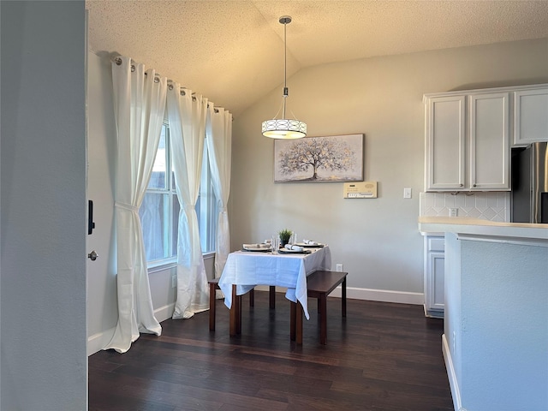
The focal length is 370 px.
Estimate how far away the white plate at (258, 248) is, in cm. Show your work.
Endpoints: (242, 247), (271, 247)
Actual size ≈ 27.0 cm
Apparent size = 271 - 242 = 29 px
Depth = focal length * actual size / apparent size = 370 * 27.0 / 29 = 344.5 cm
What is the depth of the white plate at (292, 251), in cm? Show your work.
Endpoints: (278, 251), (311, 251)
Actual size ≈ 29.6 cm
Apparent size = 311 - 278 = 33 px
Depth = focal length * actual size / apparent size = 370 * 29.6 / 33 = 331.9 cm
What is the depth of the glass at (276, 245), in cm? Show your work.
Endpoints: (276, 234), (275, 254)
Actual size ≈ 18.7 cm
Apparent size = sqrt((276 - 275)^2 + (254 - 234)^2) = 20 px
Depth = focal length * actual size / apparent size = 370 * 18.7 / 20 = 345.9 cm
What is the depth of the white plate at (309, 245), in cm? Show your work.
Endpoints: (294, 244), (323, 244)
Actual size ≈ 29.6 cm
Apparent size = 323 - 294 = 29 px
Depth = focal length * actual size / apparent size = 370 * 29.6 / 29 = 377.7 cm
